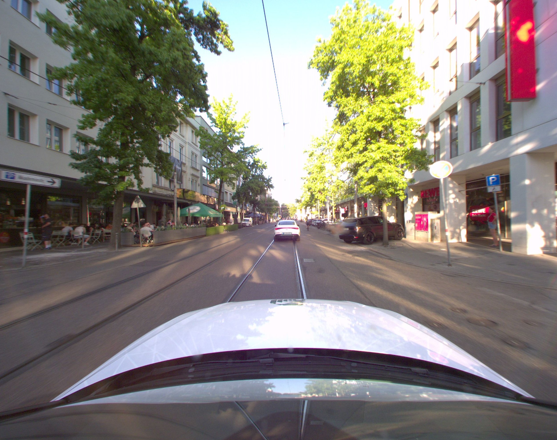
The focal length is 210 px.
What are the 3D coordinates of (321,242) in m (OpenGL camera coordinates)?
(2.87, -1.46, -14.27)

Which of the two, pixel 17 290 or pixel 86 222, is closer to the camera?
pixel 17 290

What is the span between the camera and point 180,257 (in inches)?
354

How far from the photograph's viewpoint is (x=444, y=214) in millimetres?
12109

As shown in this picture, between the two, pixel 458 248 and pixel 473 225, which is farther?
pixel 473 225

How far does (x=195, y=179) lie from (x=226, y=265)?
27042mm

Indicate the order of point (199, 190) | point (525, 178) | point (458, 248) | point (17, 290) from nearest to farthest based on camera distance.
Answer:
point (17, 290), point (525, 178), point (458, 248), point (199, 190)

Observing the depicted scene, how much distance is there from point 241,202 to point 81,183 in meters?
31.1

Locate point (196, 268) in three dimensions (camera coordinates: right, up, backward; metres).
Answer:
(-2.62, -1.55, -6.98)

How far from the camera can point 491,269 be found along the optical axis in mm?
6160

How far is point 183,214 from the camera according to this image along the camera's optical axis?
22224 mm

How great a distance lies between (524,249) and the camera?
7896mm

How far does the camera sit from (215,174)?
2537cm

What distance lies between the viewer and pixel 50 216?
37.9 feet

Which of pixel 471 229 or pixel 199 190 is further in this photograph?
pixel 199 190

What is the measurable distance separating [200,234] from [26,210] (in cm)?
1114

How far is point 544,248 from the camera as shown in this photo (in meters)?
7.78

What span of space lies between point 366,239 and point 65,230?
1799 cm

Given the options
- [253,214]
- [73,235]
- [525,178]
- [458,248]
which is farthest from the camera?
[253,214]

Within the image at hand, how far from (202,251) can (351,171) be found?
10192 mm

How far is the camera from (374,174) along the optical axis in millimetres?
11372

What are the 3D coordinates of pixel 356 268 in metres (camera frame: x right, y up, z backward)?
(2.43, -1.49, -6.58)

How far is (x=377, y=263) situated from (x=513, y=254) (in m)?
5.44
